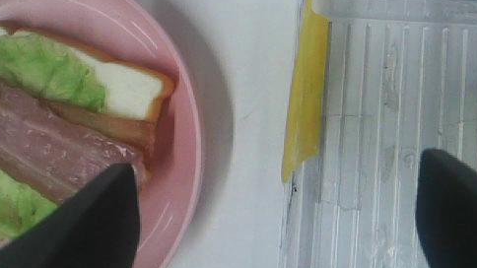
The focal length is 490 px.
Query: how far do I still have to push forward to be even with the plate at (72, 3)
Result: 19.6 centimeters
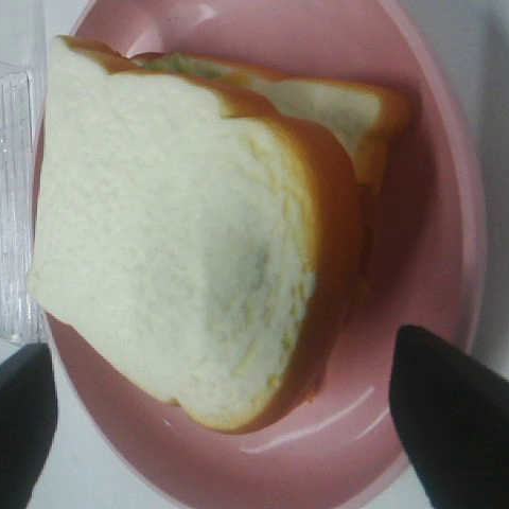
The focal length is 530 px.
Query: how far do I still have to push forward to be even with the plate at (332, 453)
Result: 4.1 centimeters
